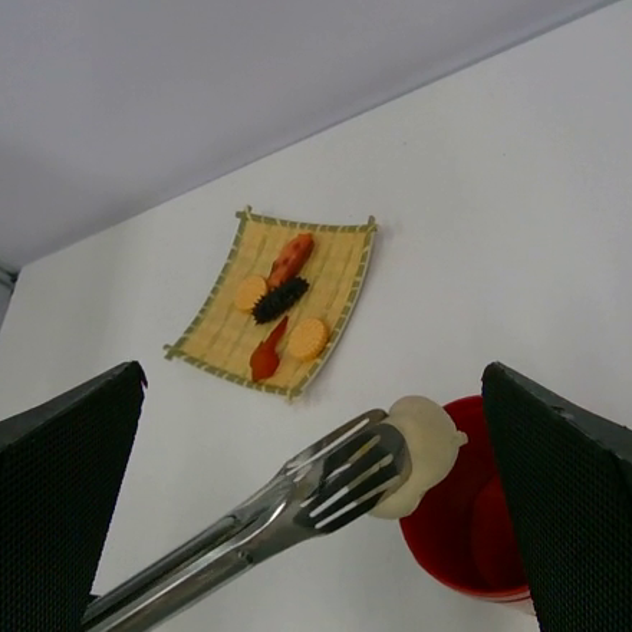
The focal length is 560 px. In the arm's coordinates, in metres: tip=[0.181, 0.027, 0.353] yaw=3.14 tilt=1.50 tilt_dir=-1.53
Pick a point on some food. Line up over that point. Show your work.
Food: at (434, 441)
Where the gripper would land: (550, 568)
Offset right in the image ≈ -0.005 m
Offset up in the image ≈ 0.020 m
Image right, in the arm's axes = (cos(yaw), sin(yaw)) = (cos(3.14), sin(3.14)) = (-1.000, 0.002)
Image up, in the arm's axes = (-sin(yaw), cos(yaw)) = (-0.002, -1.000)
Move = offset right · image right + offset up · image up = -0.005 · (-1.000, 0.002) + 0.020 · (-0.002, -1.000) = (0.005, -0.020) m
New position = tip + move = (0.181, 0.027) + (0.005, -0.020) = (0.186, 0.007) m
Length of the move = √(0.005² + (-0.020)²) = 0.021 m
Lined up already (within 0.02 m)? 0.021 ≥ 0.02, so no
